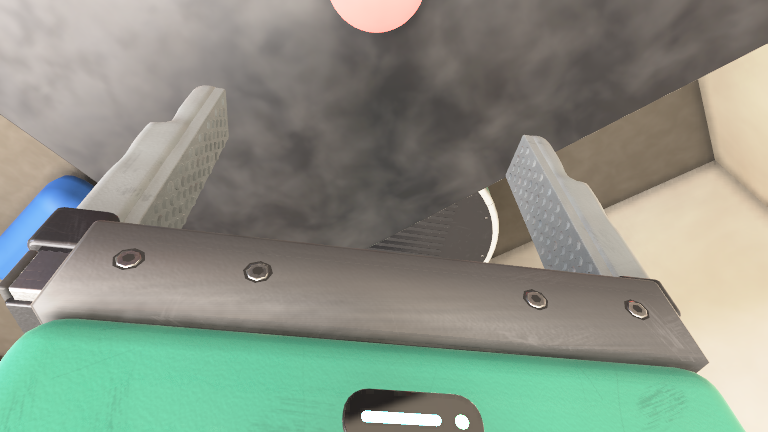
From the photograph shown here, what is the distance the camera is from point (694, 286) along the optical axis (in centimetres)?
106.8

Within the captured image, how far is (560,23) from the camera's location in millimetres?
282

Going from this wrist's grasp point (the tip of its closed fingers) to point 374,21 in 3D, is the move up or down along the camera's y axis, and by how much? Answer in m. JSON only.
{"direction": "up", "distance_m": 0.095}

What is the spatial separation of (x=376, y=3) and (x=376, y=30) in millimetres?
16

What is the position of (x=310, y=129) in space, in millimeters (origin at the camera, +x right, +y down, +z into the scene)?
(-58, -68, 331)

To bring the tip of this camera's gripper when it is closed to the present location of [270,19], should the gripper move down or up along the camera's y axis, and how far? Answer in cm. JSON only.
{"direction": "up", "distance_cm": 9.9}

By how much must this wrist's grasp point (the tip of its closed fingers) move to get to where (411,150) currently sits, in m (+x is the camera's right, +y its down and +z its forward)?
(0.025, -0.023, 0.183)

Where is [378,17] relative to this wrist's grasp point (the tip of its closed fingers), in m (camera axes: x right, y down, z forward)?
(-0.001, -0.097, 0.109)

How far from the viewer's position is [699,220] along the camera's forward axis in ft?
3.828

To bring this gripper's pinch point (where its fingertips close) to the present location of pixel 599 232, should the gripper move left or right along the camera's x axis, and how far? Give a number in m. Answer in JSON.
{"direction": "right", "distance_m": 0.064}

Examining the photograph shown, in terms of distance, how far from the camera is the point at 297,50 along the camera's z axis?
11.47 inches

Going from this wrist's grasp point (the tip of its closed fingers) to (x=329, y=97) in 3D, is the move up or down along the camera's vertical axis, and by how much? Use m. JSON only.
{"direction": "up", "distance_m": 0.057}

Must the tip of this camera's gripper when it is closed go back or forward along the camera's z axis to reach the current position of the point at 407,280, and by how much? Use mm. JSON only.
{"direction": "back", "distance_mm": 86}

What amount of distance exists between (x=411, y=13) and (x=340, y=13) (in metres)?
0.045

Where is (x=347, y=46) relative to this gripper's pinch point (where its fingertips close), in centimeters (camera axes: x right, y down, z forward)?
(-2.2, -8.6, 12.8)

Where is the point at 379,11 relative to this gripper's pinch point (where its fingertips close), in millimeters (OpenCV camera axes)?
(0, -99, 106)

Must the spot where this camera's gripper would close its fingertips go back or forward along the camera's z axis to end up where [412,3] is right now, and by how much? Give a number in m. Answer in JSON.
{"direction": "forward", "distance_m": 0.104}

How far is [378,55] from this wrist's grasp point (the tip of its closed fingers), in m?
0.155

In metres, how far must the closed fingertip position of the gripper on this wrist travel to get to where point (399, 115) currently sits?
0.170

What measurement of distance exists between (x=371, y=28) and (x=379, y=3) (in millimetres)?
16
